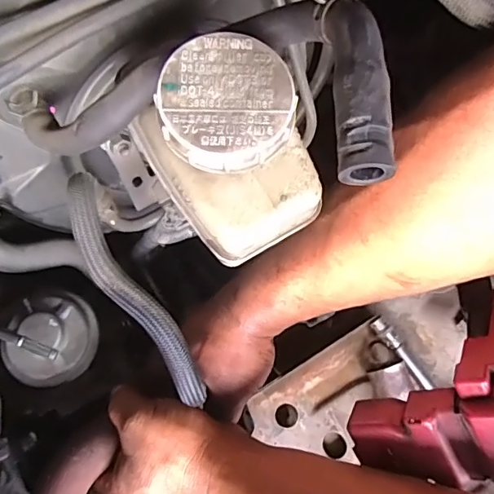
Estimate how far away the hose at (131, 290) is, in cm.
28.2
